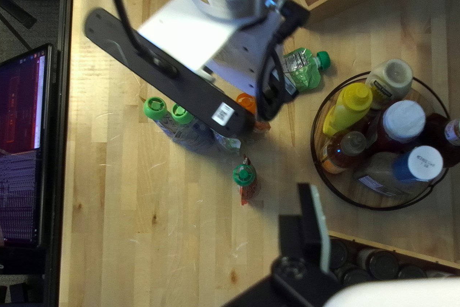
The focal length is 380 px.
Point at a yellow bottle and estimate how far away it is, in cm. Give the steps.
Pixel: (349, 110)
Edges: (335, 103), (360, 118)
Apparent size = sqrt((360 - 335)**2 + (118 - 103)**2) = 29 px
Real size ~ 4.2 cm
Depth = focal length * real size / apparent size = 380 * 4.2 / 29 = 55.0 cm
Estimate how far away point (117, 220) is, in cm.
67.5
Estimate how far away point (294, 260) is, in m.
0.119
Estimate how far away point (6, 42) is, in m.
1.578
